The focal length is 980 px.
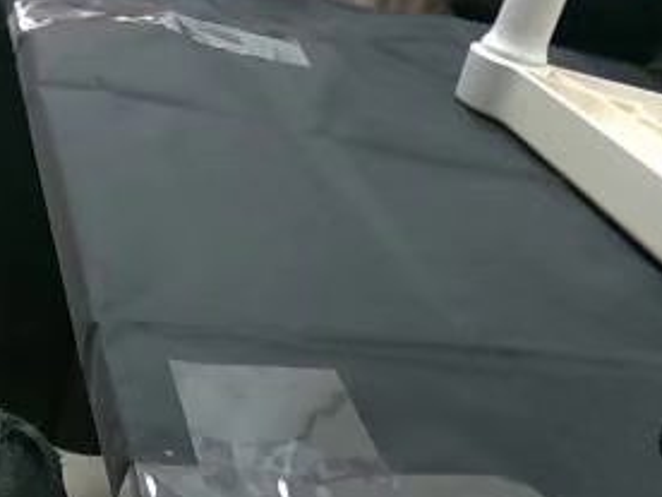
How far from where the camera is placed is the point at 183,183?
1.338 feet

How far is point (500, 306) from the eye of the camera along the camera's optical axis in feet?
1.30

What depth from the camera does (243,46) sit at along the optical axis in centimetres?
61.1

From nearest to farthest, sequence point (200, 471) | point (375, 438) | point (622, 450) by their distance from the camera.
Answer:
point (200, 471)
point (375, 438)
point (622, 450)

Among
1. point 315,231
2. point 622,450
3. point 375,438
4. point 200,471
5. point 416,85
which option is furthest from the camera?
point 416,85

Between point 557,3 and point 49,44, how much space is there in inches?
12.70

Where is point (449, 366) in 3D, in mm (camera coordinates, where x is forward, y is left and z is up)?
(338, -41, -41)

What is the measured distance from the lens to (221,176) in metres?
0.43

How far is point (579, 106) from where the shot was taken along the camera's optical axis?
0.63m

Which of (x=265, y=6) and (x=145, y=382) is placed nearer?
(x=145, y=382)

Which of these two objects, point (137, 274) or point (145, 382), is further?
point (137, 274)

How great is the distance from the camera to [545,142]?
606 millimetres

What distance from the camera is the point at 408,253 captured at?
416mm

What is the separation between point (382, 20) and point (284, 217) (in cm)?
43.7

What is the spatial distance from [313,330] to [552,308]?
12.9 centimetres

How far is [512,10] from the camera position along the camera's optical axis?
0.65m

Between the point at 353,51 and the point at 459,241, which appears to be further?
the point at 353,51

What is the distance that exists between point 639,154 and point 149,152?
10.76 inches

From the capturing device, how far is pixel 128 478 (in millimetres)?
244

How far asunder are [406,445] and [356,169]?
0.22m

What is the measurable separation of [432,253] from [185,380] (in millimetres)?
168

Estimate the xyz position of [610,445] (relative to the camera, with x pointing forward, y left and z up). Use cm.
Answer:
(32.4, -9.3, -6.6)

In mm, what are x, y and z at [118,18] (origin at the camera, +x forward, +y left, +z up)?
(592, 125, 134)
